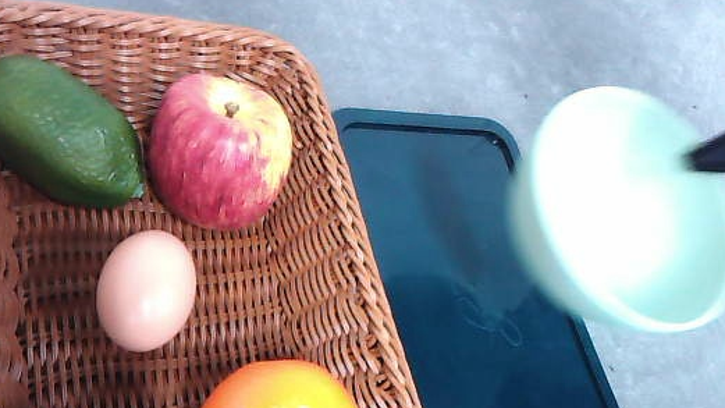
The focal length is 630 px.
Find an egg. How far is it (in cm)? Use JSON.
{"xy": [149, 279], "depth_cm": 28.8}
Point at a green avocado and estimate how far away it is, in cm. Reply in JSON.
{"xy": [53, 130], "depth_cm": 28.8}
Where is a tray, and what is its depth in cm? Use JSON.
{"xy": [501, 362], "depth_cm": 41.2}
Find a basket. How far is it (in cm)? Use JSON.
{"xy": [16, 362], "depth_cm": 28.2}
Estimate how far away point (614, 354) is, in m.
0.460
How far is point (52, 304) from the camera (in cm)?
30.6
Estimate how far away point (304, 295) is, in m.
0.346
